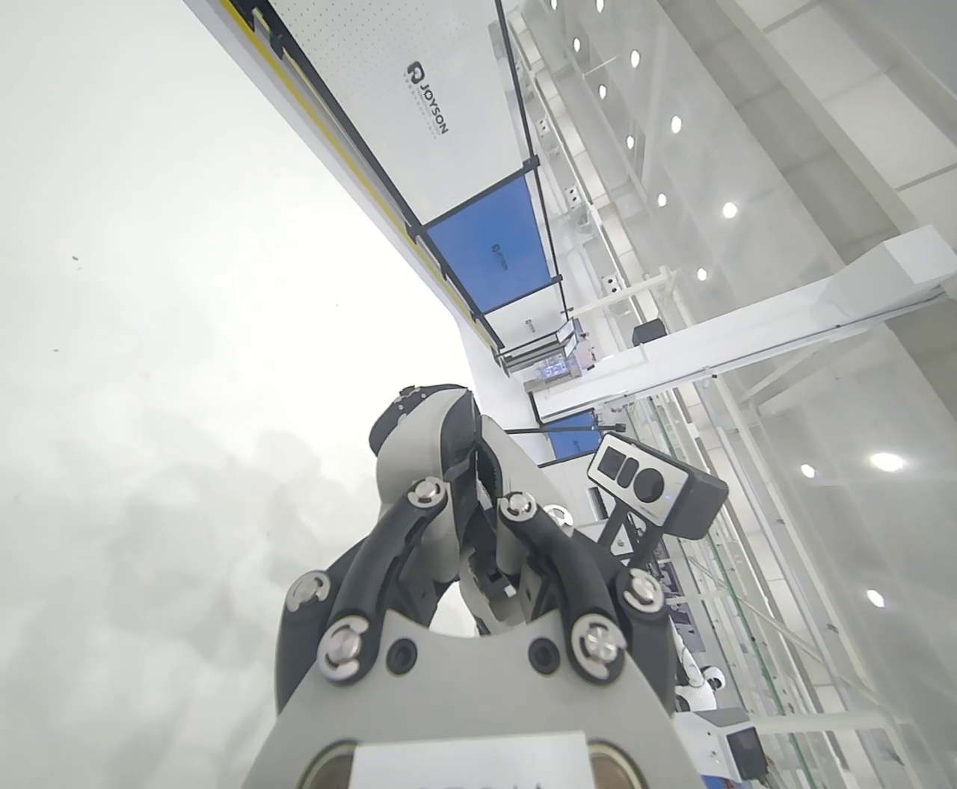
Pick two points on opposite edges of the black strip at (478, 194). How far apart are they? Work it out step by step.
Physical size ≈ 103.2 cm
Edges: (410, 235), (538, 160)
Size in the image = √((538 - 410)² + (235 - 160)²) = 148 px
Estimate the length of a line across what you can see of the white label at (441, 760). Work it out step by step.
Physical size ≈ 3.2 cm
Edges: (354, 760), (588, 760)
Size in the image = 588 - 354 = 234 px
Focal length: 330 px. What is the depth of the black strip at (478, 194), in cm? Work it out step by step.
Distance = focal length × physical size / size in the image = 330 × 103.2 / 148 = 230.1 cm
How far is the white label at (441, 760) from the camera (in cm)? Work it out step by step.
Distance = focal length × physical size / size in the image = 330 × 3.2 / 234 = 4.5 cm
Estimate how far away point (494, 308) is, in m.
3.67
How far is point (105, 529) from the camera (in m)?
0.14
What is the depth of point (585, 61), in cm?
476.2
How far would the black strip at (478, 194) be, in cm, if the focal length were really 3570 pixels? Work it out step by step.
Distance = focal length × physical size / size in the image = 3570 × 103.2 / 148 = 2489.4 cm
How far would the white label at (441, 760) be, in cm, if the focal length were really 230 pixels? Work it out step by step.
Distance = focal length × physical size / size in the image = 230 × 3.2 / 234 = 3.1 cm
